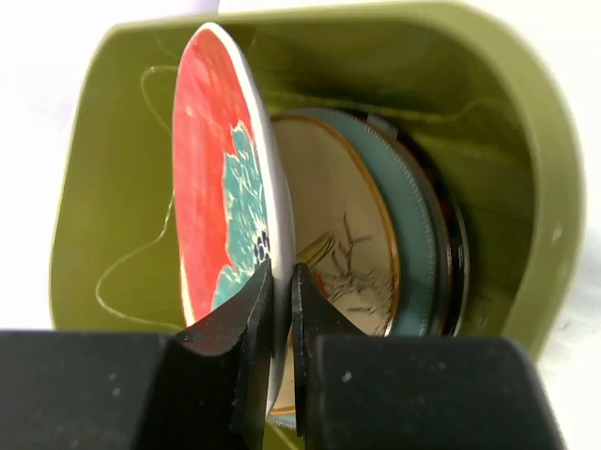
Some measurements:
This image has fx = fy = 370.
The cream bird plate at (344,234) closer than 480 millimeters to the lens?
yes

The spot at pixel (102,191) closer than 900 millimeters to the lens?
yes

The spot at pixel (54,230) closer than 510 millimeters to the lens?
yes

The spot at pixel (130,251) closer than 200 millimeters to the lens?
no

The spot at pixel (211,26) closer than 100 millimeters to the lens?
no

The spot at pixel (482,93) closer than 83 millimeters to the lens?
no

